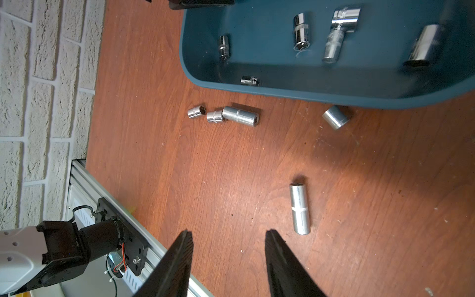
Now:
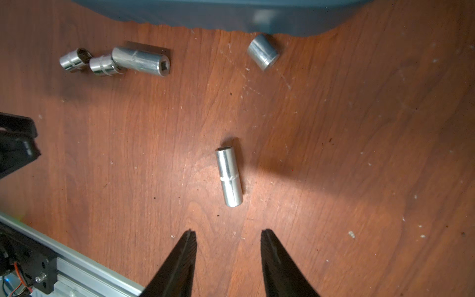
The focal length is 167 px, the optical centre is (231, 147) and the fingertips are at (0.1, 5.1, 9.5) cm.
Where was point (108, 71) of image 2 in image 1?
[216, 120]
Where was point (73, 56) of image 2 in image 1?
[196, 110]
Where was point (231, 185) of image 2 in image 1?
[301, 216]
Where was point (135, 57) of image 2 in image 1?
[237, 114]
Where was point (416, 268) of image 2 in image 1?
out of view
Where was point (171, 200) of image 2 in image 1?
[245, 219]
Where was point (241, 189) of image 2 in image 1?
[309, 221]
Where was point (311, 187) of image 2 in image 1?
[380, 232]
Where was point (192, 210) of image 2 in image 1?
[262, 232]
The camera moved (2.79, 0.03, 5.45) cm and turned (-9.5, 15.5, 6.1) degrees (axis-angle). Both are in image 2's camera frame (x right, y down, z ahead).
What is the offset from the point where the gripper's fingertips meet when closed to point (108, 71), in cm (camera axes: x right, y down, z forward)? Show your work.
In image 1: (216, 120)
Lens distortion: small
With the camera's turn undone = (216, 120) rotated by (9.5, -15.5, -6.1) degrees = (162, 92)
Disparity in x = 162 - 108 = 54 px
Pixels from centre = 162 - 231 = -69 px
Depth = (focal length · move right - pixels from centre · move ahead) / disparity = (167 · 2.79 - (-69) · 5.45) / 54 = (465.93 - (-376.05)) / 54 = 841.98 / 54 = 15.6 cm
Right of the camera ≈ -11.6 cm
Down from the camera ≈ -6.6 cm
Offset = (right, down, depth) - fingertips = (-11.6, -6.6, 15.6) - (0.1, 5.1, 9.5) = (-11.7, -11.7, 6.1) cm
Between the fingers? no
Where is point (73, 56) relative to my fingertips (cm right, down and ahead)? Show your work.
In image 1: (196, 110)
Lens distortion: small
With the camera's turn undone = (196, 110) rotated by (9.5, -15.5, -6.1) degrees = (135, 81)
Disparity in x = 135 - 73 = 62 px
Pixels from centre = 135 - 231 = -96 px
Depth = (focal length · move right - pixels from centre · move ahead) / disparity = (167 · 2.79 - (-96) · 5.45) / 62 = (465.93 - (-523.2)) / 62 = 989.13 / 62 = 16.0 cm
Right of the camera ≈ -15.3 cm
Down from the camera ≈ -8.1 cm
Offset = (right, down, depth) - fingertips = (-15.3, -8.1, 16.0) - (0.1, 5.1, 9.5) = (-15.4, -13.2, 6.5) cm
Between the fingers? no
